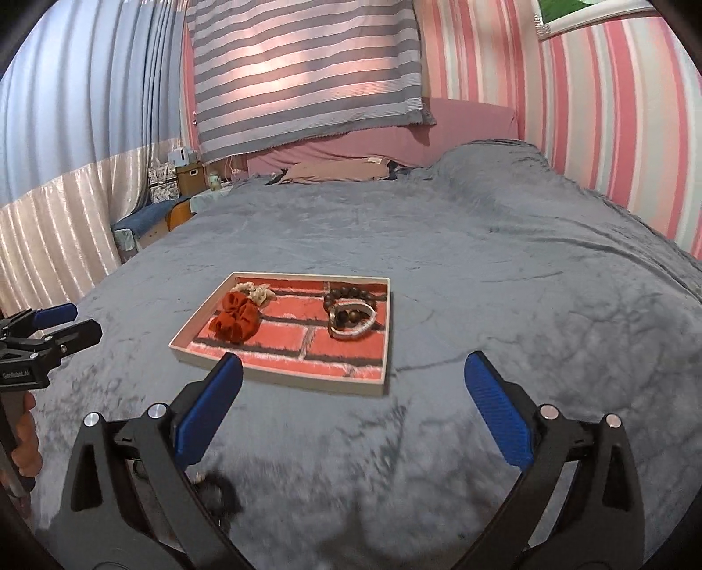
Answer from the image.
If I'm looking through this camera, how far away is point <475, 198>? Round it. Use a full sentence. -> Relative to the camera, point <475, 198> sits at a depth of 36 in.
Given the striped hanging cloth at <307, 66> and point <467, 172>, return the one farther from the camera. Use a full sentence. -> In terms of distance to the camera, between the striped hanging cloth at <307, 66> and point <467, 172> the larger belongs to the striped hanging cloth at <307, 66>.
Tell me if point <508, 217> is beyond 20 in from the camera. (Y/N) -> Y
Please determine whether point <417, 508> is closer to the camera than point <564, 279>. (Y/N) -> Y
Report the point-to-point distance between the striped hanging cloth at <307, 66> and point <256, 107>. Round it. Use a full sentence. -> The real-world distance between the striped hanging cloth at <307, 66> and point <256, 107> is approximately 19 in.
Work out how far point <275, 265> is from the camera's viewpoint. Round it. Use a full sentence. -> The estimated depth of point <275, 265> from the camera is 25 in.
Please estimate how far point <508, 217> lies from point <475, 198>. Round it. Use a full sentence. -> A string stretched from point <508, 217> to point <475, 198> would measure 10 in.
